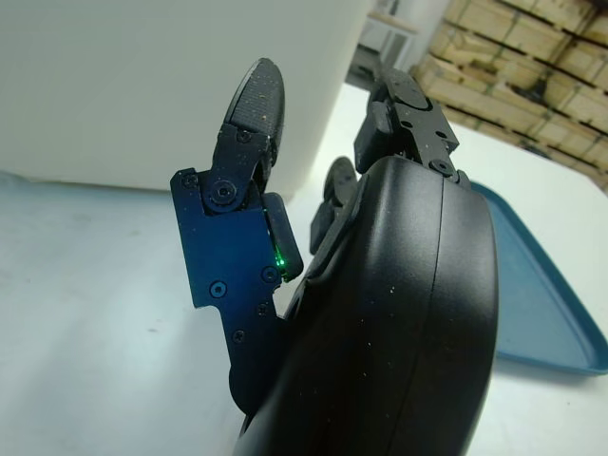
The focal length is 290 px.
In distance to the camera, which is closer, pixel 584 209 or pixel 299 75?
pixel 299 75

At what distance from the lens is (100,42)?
151 millimetres

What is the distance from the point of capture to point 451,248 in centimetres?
6.6

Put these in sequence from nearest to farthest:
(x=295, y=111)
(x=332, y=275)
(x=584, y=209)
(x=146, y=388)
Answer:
(x=332, y=275), (x=146, y=388), (x=295, y=111), (x=584, y=209)

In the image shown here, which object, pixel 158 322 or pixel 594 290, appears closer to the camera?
pixel 158 322

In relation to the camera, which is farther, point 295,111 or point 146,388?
point 295,111

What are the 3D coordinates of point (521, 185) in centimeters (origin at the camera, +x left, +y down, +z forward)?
(-36.5, -6.0, 45.4)

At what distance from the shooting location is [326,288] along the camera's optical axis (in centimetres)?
6.5

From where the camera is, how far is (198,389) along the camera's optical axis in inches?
6.04

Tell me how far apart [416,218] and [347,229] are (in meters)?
0.016

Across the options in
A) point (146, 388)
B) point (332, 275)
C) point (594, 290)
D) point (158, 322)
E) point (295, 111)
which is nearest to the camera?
point (332, 275)

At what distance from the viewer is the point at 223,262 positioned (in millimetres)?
74

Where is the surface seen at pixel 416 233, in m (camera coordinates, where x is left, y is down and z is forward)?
(-0.028, 0.002, 0.066)

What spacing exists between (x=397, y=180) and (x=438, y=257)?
0.021 m

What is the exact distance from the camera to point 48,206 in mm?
205

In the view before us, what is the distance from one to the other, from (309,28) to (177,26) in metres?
0.072

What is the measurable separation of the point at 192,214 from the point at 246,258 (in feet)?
0.062

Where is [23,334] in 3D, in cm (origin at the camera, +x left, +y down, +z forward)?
(14.5, 6.0, 14.9)

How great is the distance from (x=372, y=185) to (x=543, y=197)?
0.532 meters

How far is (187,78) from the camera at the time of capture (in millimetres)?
172

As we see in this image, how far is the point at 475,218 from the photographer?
72mm

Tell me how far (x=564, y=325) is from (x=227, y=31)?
0.366 m

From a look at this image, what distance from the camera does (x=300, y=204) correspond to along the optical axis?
0.272 m
